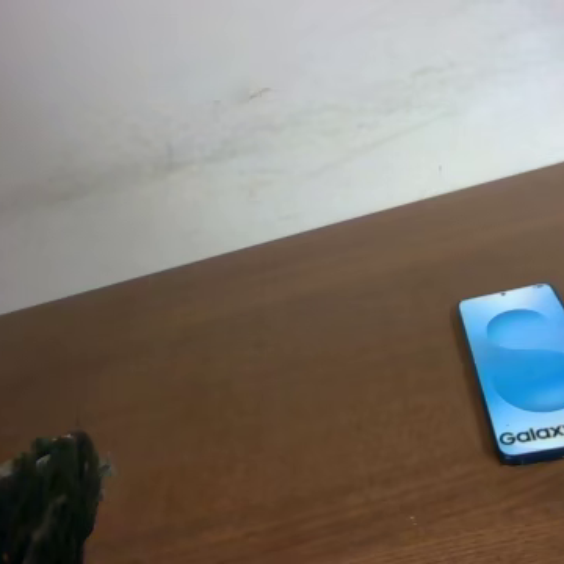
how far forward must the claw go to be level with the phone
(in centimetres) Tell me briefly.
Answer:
Estimated 17.0 cm.
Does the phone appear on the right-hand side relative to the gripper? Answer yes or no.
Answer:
Yes.
